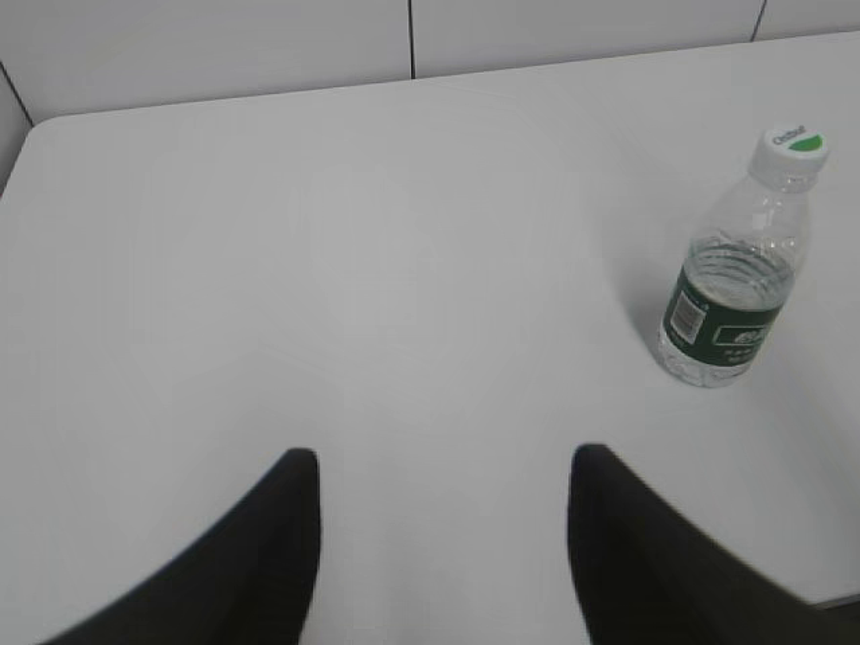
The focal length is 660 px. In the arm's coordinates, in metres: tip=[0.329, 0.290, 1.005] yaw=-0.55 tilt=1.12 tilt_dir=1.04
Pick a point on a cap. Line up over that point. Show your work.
Cap: pixel (792, 147)
Spot straight below the gripper: below the picture
Offset right in the picture ≈ 0.175 m
Offset up in the picture ≈ 0.231 m
Picture right, in the arm's axes = (cos(yaw), sin(yaw)) = (cos(-0.55), sin(-0.55)) = (0.853, -0.523)
Picture up, in the arm's axes = (-sin(yaw), cos(yaw)) = (0.523, 0.853)
Move = offset right · picture right + offset up · picture up = 0.175 · (0.853, -0.523) + 0.231 · (0.523, 0.853) = (0.270, 0.106) m
Target = tip + move = (0.329, 0.290) + (0.270, 0.106) = (0.599, 0.396) m
Distance to move = √(0.270² + 0.106²) = 0.290 m
Lined up to begin with (within 0.02 m)? 0.290 ≥ 0.02, so no
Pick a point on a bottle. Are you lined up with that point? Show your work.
Bottle: pixel (733, 282)
Spot straight below the gripper: below the picture
Offset right in the picture ≈ 0.156 m
Offset up in the picture ≈ 0.201 m
Picture right, in the arm's axes = (cos(yaw), sin(yaw)) = (cos(-0.55), sin(-0.55)) = (0.853, -0.523)
Picture up, in the arm's axes = (-sin(yaw), cos(yaw)) = (0.523, 0.853)
Move = offset right · picture right + offset up · picture up = 0.156 · (0.853, -0.523) + 0.201 · (0.523, 0.853) = (0.238, 0.090) m
Target = tip + move = (0.329, 0.290) + (0.238, 0.090) = (0.567, 0.380) m
Distance to move = √(0.238² + 0.090²) = 0.254 m
Lined up (within 0.02 m)? 0.254 ≥ 0.02, so no
